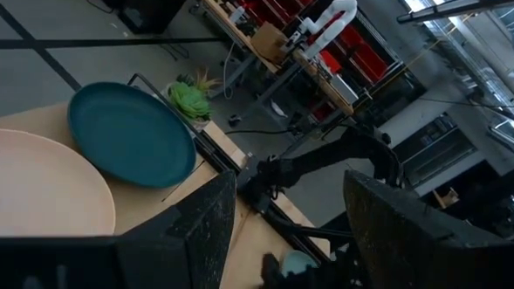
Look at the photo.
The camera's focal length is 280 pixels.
| side offset from the gripper to the tan plate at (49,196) (cm) | left by 25.4 |
| forward fingertip travel left to the tan plate (cm) | 17.2 |
| Aim at the tan plate image vertical direction | down |
